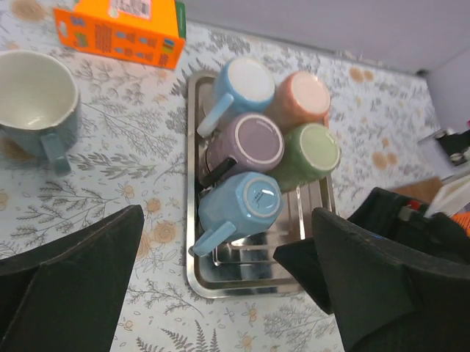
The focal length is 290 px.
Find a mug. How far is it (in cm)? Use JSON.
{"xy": [40, 94], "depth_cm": 31.2}
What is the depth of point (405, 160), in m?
0.620
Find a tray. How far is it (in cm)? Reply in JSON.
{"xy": [240, 268], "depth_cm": 40.9}
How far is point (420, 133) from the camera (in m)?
0.671
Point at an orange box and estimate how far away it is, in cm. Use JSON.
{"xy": [139, 31], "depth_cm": 37.7}
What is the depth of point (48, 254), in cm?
8.3
